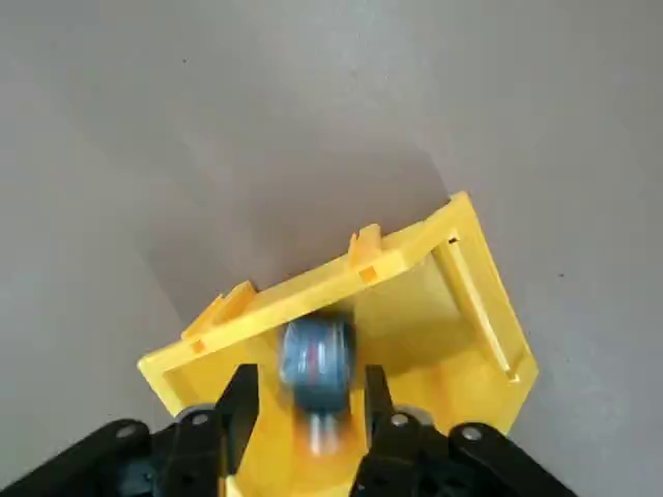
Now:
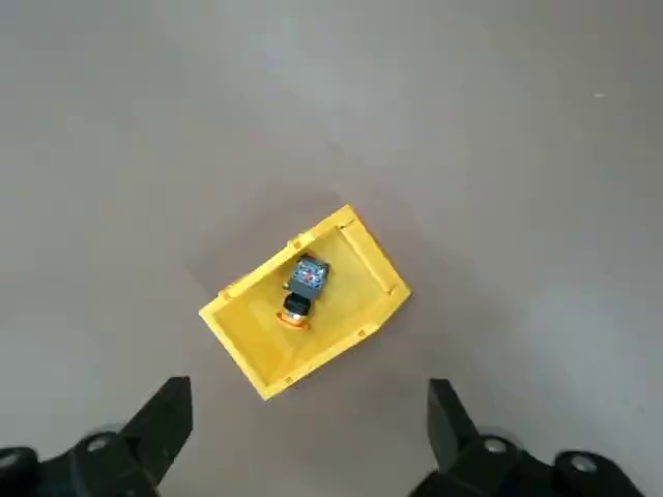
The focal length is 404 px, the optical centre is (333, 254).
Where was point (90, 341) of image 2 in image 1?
out of view
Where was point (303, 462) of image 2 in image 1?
out of view
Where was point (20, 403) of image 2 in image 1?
out of view
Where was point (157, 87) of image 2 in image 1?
out of view
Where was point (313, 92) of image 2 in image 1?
out of view
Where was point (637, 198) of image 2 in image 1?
out of view
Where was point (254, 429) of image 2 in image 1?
out of view
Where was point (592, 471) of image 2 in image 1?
on the gripper
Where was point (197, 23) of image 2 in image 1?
out of view
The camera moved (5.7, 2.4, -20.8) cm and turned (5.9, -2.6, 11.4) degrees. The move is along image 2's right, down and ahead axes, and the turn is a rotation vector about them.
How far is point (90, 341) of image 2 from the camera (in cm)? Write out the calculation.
Same point in image 1: out of view, so can't triangulate
Estimated depth ~ 51.1 cm
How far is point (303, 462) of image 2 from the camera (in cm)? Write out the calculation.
Same point in image 1: out of view, so can't triangulate
Estimated depth ~ 49.9 cm
